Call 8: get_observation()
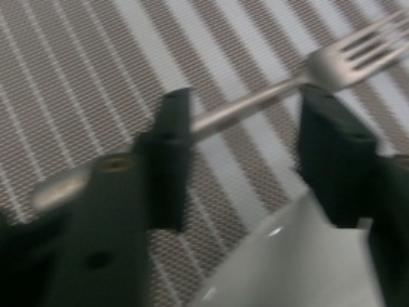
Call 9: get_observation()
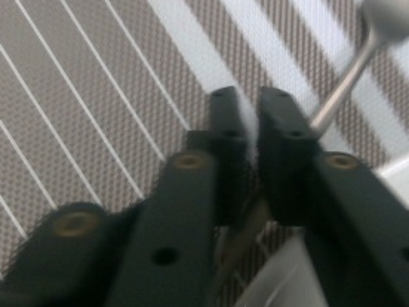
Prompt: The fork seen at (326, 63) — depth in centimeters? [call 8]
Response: 15.5 cm.

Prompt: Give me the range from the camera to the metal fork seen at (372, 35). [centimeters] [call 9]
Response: 11.7 cm.

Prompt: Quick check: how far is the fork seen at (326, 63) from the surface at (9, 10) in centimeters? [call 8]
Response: 15.5 cm.

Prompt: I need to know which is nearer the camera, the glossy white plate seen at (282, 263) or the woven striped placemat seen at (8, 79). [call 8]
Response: The glossy white plate.

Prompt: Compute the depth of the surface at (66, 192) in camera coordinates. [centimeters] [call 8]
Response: 13.3 cm.

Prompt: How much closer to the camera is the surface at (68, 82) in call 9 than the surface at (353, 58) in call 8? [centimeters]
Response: 4.6 cm.

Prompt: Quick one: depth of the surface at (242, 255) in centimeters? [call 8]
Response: 9.8 cm.

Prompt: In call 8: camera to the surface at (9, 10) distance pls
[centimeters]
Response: 15.7 cm.

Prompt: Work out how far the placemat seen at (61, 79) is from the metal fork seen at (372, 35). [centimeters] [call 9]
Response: 11.4 cm.

